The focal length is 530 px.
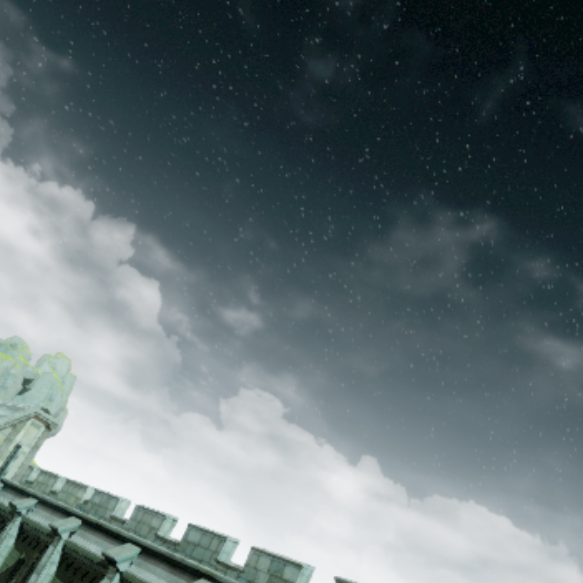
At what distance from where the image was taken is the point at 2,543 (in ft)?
59.6

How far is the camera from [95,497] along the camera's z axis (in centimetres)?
2371

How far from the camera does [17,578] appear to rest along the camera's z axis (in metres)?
16.9

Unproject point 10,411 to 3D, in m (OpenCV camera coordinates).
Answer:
(-13.12, 5.81, 24.26)

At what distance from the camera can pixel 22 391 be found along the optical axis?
53364mm

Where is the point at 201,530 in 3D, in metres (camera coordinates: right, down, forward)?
(-3.32, 8.94, 18.36)

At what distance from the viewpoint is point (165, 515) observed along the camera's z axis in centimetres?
2000

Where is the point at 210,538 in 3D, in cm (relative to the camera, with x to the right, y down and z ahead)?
(-293, 900, 1783)

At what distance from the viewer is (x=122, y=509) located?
887 inches

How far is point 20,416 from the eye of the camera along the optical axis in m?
23.2

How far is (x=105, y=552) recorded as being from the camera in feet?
45.7

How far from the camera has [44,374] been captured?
5548 cm
